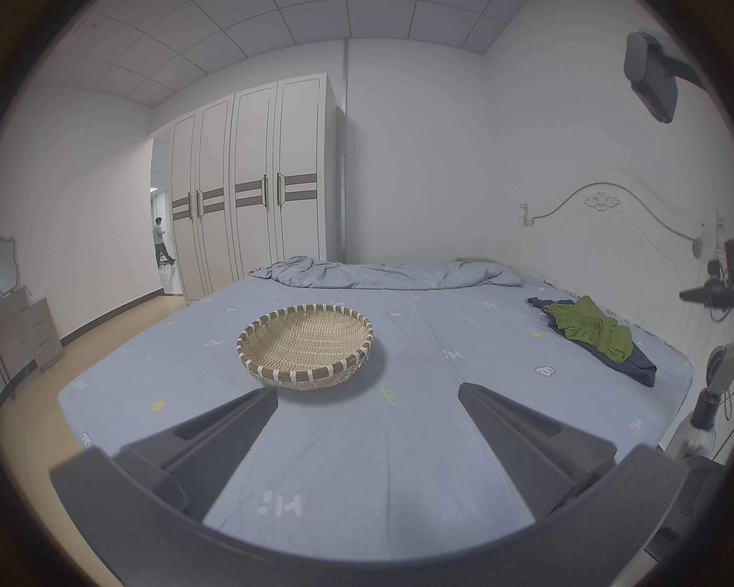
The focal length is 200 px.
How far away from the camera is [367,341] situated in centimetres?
36.8

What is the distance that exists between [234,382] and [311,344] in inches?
7.80

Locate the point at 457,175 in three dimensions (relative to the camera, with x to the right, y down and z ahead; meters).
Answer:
(0.862, -1.148, 1.645)

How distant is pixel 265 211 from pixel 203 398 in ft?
4.59

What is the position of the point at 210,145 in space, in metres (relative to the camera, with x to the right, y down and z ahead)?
(-1.298, -1.224, 1.103)

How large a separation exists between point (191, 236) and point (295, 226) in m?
1.05

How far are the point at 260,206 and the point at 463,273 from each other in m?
1.47

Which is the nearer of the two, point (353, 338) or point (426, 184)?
point (353, 338)

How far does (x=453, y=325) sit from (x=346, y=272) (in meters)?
0.62

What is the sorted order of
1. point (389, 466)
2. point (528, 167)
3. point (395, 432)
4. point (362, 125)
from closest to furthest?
point (389, 466), point (395, 432), point (528, 167), point (362, 125)

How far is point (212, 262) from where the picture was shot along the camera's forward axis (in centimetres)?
145.5

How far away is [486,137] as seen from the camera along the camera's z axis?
1478 millimetres

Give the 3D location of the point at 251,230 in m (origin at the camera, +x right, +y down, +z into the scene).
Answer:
(-0.910, -0.492, 1.369)

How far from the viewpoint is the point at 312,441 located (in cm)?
23.6

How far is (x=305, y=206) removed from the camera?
1315 mm

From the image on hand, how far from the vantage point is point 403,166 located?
164.7cm

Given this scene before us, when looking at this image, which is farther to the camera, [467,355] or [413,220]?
[413,220]

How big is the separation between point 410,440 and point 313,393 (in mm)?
184

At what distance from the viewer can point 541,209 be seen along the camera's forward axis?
3.437 feet

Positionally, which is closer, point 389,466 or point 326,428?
point 389,466

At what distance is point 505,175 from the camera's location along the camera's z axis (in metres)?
1.44

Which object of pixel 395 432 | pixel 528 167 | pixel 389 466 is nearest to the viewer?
pixel 389 466

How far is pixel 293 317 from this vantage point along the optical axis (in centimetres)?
49.8
